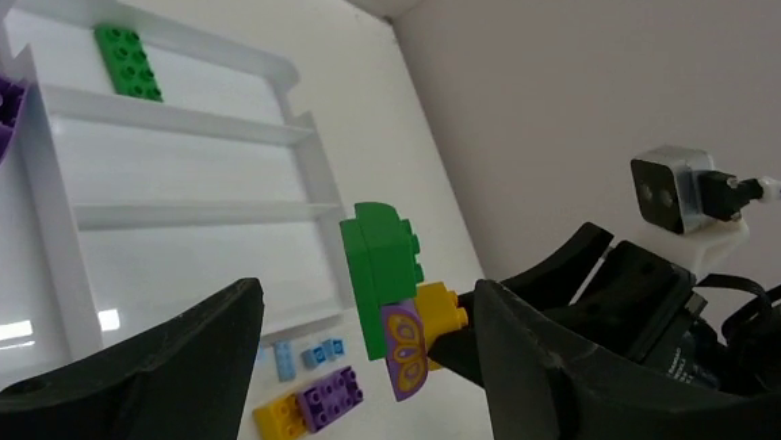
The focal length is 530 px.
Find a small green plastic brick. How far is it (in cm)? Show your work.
Position in the image: (119, 45)
Opposite edges: (112, 24), (140, 97)
Apparent span = √((140 - 112)² + (97 - 24)²) = 78 px
Actual span ≈ 6.0 cm
Depth = focal length × actual span / apparent span = 530 × 6.0 / 78 = 40.8 cm
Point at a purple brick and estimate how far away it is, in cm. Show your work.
Position in the image: (330, 397)
Opposite edges: (320, 379), (339, 416)
Apparent span = √((339 - 320)² + (416 - 379)²) = 42 px
Actual span ≈ 3.2 cm
Depth = focal length × actual span / apparent span = 530 × 3.2 / 42 = 40.4 cm
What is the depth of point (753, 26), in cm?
66.4
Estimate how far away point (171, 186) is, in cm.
40.3
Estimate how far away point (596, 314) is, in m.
0.256
